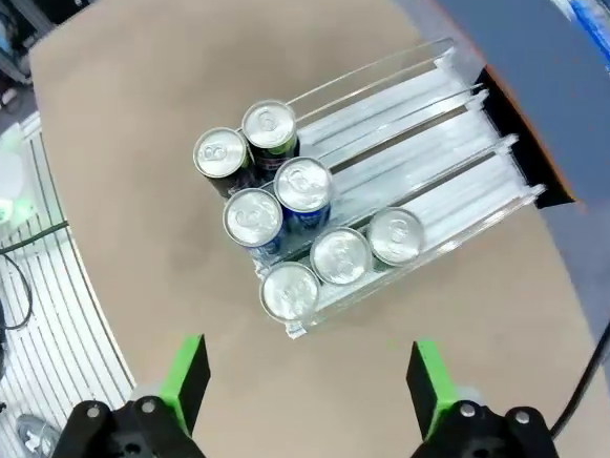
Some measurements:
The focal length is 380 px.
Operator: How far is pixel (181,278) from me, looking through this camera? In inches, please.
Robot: 18.1 in
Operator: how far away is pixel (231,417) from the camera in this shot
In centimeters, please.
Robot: 43.0 cm
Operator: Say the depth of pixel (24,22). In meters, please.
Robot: 1.256 m
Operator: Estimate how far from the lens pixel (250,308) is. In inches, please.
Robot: 17.8 in
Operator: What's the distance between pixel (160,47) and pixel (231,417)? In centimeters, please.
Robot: 54.6 cm
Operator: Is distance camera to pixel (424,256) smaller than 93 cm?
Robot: yes
